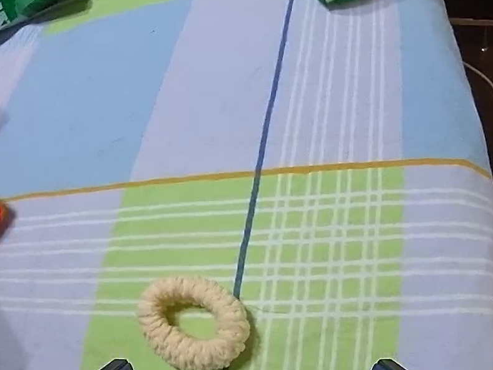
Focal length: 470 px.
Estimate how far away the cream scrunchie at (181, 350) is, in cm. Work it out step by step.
Real size ≈ 4.0 cm
Edge pixels: (163, 358), (221, 286)
Size in pixels = √((221 − 163)² + (358 − 286)²) = 92 px
Depth = focal length × real size ÷ size in pixels = 470 × 4.0 ÷ 92 = 20.4 cm
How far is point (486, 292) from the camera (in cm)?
18.2
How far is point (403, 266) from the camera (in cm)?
19.4
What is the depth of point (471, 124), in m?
0.22
